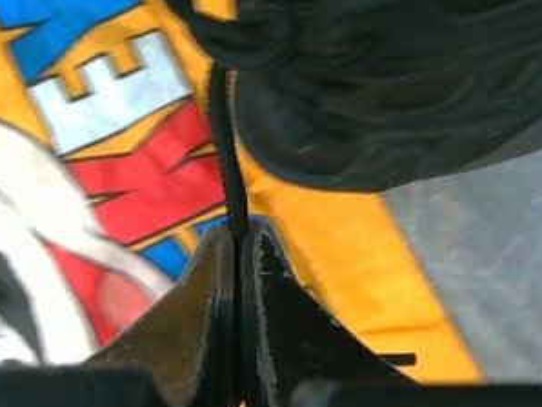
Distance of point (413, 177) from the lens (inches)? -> Roughly 9.4 inches.
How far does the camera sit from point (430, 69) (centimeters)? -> Roughly 14.9 centimeters.
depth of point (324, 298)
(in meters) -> Roughly 0.340 meters.
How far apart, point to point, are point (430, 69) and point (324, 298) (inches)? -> Roughly 8.1 inches.
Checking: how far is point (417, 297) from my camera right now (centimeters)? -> Roughly 34.1 centimeters.
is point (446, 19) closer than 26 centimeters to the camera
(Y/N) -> Y.
